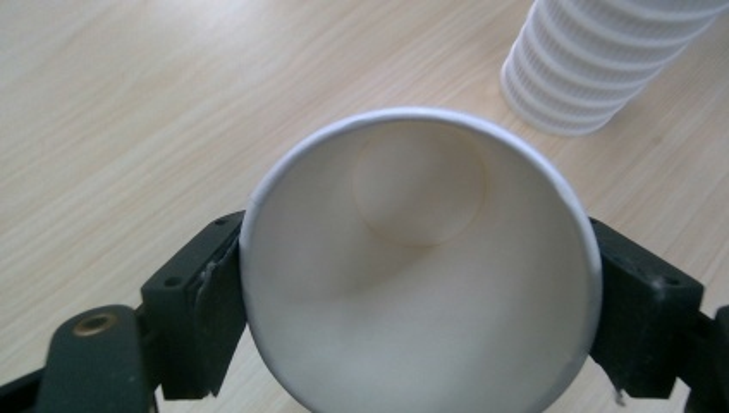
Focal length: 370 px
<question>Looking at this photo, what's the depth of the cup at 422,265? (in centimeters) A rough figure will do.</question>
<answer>~13 cm</answer>
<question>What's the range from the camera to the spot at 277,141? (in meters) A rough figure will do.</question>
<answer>~0.24 m</answer>
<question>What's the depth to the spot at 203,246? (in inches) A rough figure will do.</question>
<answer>~3 in</answer>
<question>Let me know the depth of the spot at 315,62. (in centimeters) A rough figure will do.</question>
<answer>~26 cm</answer>
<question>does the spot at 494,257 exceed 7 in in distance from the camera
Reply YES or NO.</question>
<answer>NO</answer>
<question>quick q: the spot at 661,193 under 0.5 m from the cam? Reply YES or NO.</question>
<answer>YES</answer>
